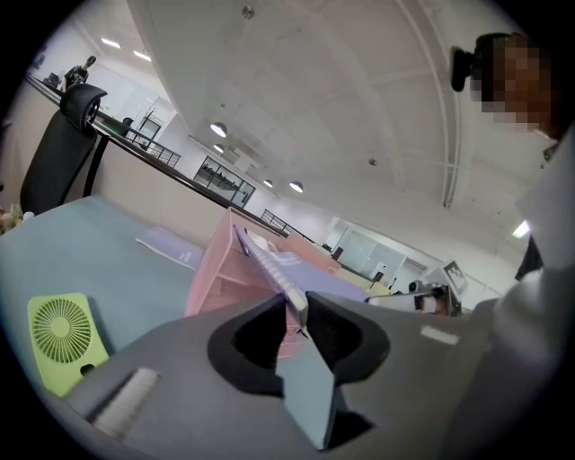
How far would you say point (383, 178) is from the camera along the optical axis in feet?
10.598

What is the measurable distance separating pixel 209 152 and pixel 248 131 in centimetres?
231.8

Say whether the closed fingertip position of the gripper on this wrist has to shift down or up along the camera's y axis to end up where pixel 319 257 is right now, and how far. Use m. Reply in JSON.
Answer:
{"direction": "down", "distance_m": 0.032}

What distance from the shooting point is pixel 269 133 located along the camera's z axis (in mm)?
3971

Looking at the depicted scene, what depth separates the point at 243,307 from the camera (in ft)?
0.252

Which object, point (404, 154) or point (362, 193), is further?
point (362, 193)

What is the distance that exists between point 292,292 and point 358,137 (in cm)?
359.2

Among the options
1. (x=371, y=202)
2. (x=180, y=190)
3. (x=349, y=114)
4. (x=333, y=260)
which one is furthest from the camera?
(x=371, y=202)

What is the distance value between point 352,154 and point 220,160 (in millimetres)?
5554

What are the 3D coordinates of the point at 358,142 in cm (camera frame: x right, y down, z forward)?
(164.5, -200.9, 267.5)

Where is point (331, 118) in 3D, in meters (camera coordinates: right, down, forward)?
(0.953, -2.434, 2.450)

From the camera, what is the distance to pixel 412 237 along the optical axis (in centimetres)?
250.5

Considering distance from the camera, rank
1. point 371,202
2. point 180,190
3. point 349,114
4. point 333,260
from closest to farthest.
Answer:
point 333,260 < point 180,190 < point 349,114 < point 371,202

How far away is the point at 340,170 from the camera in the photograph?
4059 mm

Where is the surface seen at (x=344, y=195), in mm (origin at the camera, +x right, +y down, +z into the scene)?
(1846, -1069, 4255)

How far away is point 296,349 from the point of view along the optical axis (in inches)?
12.85

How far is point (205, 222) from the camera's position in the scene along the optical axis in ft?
1.966

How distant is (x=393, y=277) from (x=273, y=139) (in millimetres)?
6317

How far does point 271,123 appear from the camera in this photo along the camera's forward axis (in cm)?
346.8

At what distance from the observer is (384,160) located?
2.658 meters

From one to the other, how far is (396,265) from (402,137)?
3971 millimetres

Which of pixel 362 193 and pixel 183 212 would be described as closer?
pixel 183 212

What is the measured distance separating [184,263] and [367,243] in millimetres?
5563

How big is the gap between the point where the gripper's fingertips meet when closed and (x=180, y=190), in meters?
0.662

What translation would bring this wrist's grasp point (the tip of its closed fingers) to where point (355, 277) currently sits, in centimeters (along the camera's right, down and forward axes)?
(89.1, 62.4, 156.0)

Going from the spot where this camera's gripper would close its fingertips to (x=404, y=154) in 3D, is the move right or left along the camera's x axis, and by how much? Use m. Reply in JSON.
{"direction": "right", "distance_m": 2.447}
